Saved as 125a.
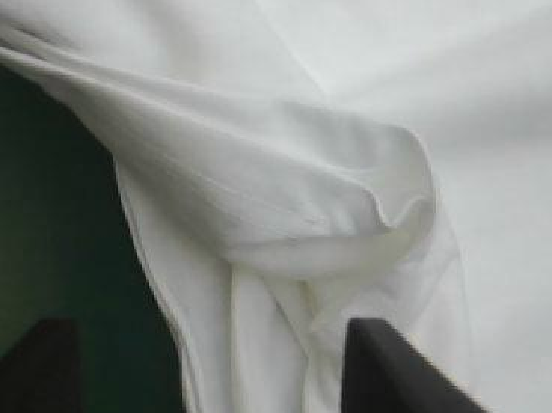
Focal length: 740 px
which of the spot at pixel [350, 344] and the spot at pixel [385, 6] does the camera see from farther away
the spot at pixel [385, 6]

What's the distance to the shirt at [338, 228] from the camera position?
19.5 centimeters

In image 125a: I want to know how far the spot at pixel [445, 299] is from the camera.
22.1 centimeters

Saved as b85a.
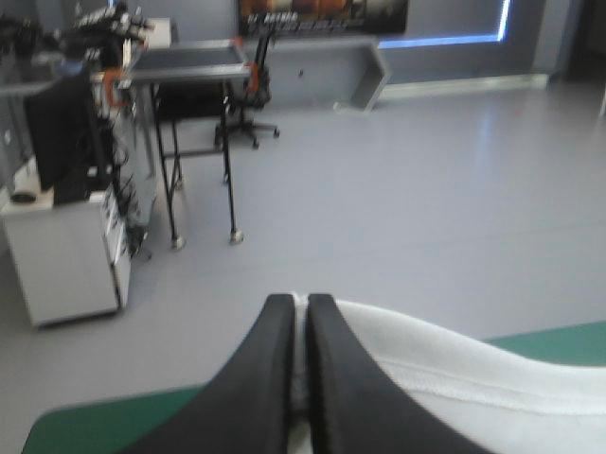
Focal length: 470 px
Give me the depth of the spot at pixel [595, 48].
364.0 centimeters

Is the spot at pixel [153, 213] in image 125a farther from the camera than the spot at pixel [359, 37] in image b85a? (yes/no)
no

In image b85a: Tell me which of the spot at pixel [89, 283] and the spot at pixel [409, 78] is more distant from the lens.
the spot at pixel [409, 78]

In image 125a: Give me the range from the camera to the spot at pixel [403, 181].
20.3 centimeters

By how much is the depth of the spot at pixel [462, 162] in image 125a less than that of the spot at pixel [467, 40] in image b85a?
344.3 centimeters

